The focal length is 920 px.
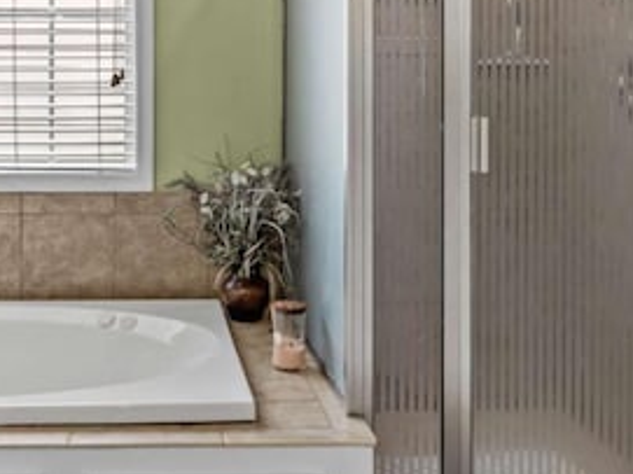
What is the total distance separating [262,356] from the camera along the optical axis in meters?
2.68

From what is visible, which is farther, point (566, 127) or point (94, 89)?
point (94, 89)

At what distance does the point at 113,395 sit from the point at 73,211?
1126 millimetres

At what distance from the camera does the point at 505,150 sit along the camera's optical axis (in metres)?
2.22

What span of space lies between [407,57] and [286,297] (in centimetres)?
114

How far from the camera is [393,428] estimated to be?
2250 mm

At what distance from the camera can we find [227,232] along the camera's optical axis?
9.72ft

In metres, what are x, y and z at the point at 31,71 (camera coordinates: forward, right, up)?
(3.06, -0.99, 0.57)

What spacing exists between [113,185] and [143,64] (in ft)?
1.43

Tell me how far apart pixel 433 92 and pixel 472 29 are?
6.7 inches

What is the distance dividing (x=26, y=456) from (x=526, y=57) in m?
1.44

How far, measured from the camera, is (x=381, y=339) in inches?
88.1

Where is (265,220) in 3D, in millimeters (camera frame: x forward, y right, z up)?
(2913, -164, 52)

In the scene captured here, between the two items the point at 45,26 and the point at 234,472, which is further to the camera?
the point at 45,26

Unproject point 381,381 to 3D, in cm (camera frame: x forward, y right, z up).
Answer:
(224, 15, -33)

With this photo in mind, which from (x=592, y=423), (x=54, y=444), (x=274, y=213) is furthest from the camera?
(x=274, y=213)

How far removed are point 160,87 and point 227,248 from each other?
0.62 metres

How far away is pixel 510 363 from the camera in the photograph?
2.28 m

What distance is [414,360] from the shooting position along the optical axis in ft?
7.39

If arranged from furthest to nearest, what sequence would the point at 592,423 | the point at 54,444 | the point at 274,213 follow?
the point at 274,213
the point at 592,423
the point at 54,444

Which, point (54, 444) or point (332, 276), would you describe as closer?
point (54, 444)

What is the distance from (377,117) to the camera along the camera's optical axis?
7.12 feet

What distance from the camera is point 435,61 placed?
217 cm
